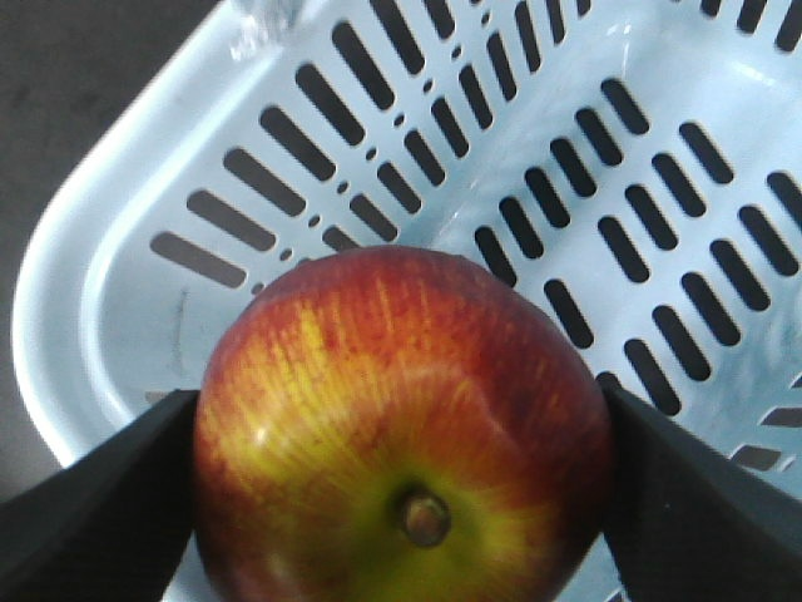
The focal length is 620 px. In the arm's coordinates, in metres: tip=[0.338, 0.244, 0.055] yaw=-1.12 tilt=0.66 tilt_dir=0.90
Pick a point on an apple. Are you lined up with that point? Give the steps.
Apple: at (401, 427)
Where the gripper would land, going straight down: (399, 446)
Offset right in the image ≈ 0.011 m
Offset up in the image ≈ 0.004 m
Image right, in the arm's axes = (cos(yaw), sin(yaw)) = (cos(-1.12), sin(-1.12)) = (0.436, -0.900)
Image up, in the arm's axes = (-sin(yaw), cos(yaw)) = (0.900, 0.436)
Move = offset right × image right + offset up × image up = 0.011 × (0.436, -0.900) + 0.004 × (0.900, 0.436) = (0.008, -0.008) m
New position = tip + move = (0.338, 0.244) + (0.008, -0.008) = (0.346, 0.236) m
Length of the move = √(0.008² + (-0.008)²) = 0.011 m
Lined up (within 0.02 m)? 0.011 < 0.02, so yes
